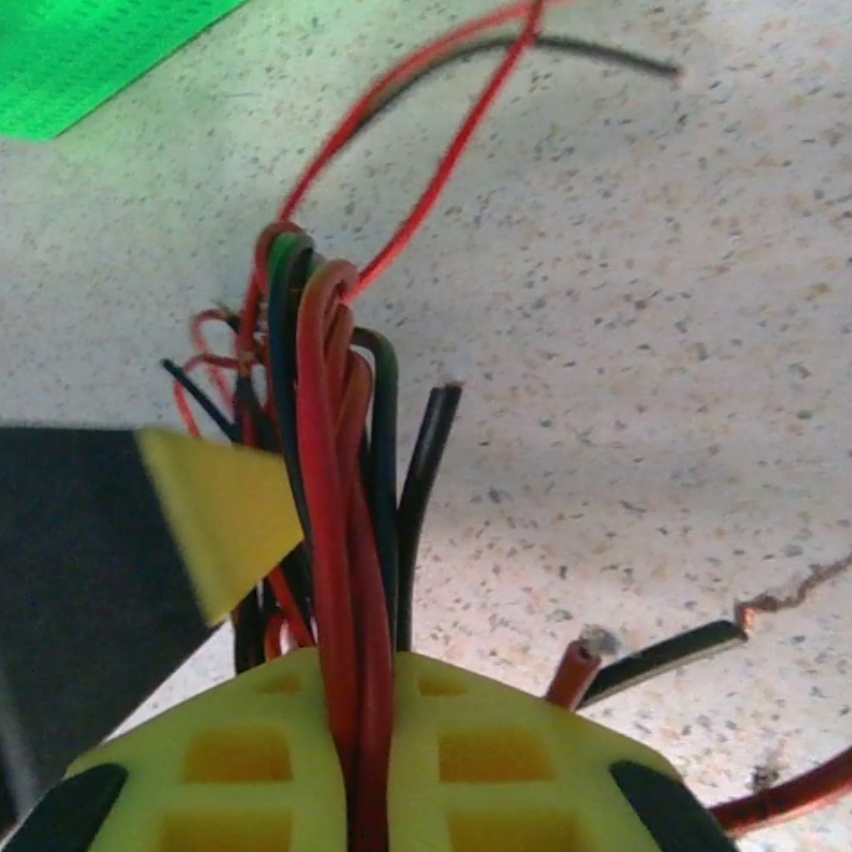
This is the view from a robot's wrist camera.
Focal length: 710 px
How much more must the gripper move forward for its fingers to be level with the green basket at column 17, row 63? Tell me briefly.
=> 27.1 cm along the approach axis.
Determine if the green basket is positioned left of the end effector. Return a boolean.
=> True
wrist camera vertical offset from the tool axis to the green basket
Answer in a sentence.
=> You need 8.1 cm up.
